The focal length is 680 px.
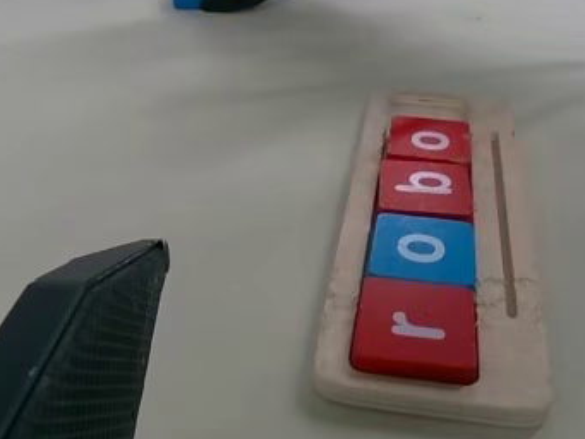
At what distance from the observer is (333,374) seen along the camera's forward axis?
0.17 meters

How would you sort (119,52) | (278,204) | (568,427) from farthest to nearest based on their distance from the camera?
(119,52)
(278,204)
(568,427)

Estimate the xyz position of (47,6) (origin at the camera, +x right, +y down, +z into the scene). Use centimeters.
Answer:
(-14.2, -12.4, 40.4)

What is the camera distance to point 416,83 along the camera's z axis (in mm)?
317

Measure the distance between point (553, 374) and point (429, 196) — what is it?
71mm

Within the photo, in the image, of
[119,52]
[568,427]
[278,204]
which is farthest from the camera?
[119,52]

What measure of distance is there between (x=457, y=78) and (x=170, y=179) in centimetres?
14.9

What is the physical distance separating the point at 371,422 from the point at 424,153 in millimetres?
111

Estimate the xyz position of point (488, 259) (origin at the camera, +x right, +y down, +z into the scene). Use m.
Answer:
(0.060, 0.012, 0.203)

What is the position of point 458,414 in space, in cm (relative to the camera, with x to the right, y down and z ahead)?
(4.2, 4.9, 16.6)

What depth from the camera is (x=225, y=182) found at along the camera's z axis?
0.846 feet

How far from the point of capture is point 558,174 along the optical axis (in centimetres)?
25.9

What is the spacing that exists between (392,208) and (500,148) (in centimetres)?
6.7

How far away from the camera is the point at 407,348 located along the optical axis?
0.17 metres

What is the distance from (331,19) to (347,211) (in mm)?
188

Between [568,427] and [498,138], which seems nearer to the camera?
[568,427]

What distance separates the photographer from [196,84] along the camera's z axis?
1.055 feet

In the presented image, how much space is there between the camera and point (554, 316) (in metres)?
0.20

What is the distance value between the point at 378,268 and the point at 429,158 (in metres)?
0.07

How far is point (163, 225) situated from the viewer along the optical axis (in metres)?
0.23

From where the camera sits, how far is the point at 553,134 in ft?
0.92

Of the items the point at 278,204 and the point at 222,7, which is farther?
the point at 222,7

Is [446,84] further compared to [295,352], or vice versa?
[446,84]
